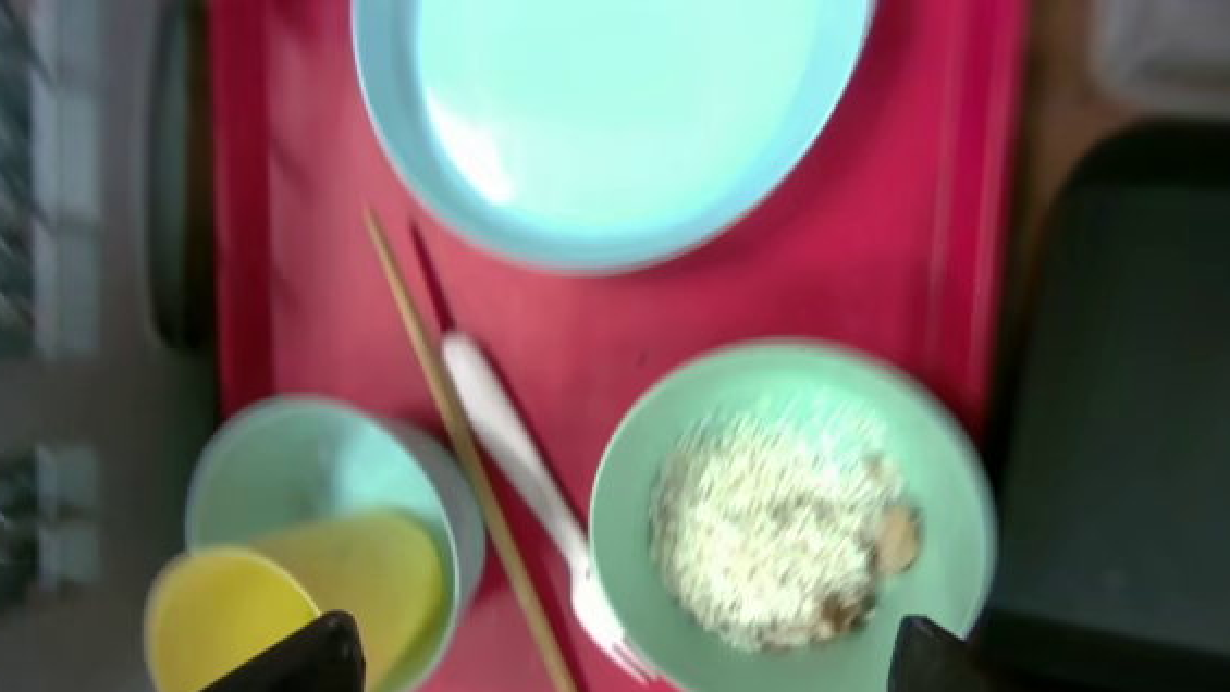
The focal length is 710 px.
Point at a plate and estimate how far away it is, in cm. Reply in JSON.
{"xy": [595, 127], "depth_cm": 26.1}
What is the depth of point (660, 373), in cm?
26.9
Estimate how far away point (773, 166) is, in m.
0.232
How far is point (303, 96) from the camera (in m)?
0.297
